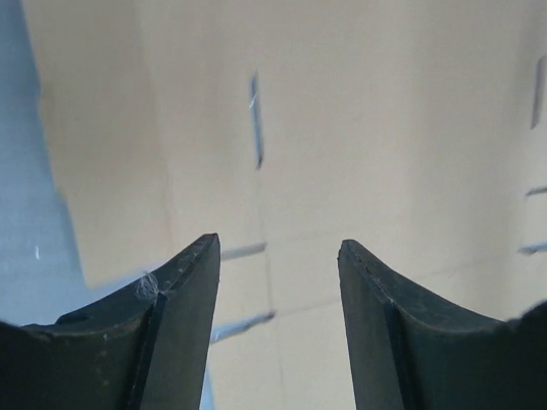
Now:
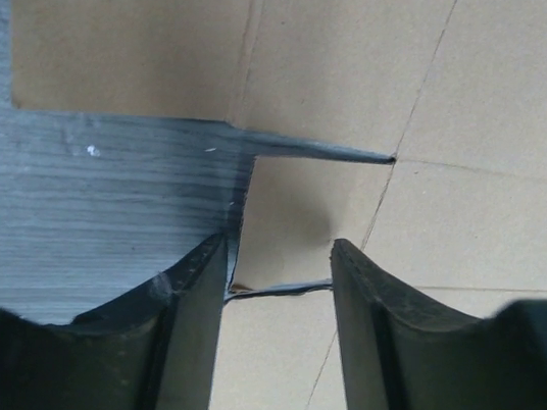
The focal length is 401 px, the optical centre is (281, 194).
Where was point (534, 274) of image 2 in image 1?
hidden
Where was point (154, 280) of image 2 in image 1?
on the gripper
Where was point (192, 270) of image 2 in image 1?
on the gripper
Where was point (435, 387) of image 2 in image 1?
on the gripper
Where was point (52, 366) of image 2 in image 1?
on the gripper
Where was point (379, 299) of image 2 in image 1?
on the gripper
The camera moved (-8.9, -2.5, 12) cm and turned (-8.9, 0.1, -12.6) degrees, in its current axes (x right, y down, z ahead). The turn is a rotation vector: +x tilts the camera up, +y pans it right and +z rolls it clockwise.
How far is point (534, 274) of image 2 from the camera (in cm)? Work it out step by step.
In image 1: hidden, so can't triangulate
Depth by eye ~ 20.8 cm
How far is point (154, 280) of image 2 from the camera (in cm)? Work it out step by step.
In image 1: it moves with the camera, so can't triangulate
Depth by eye ~ 9.9 cm
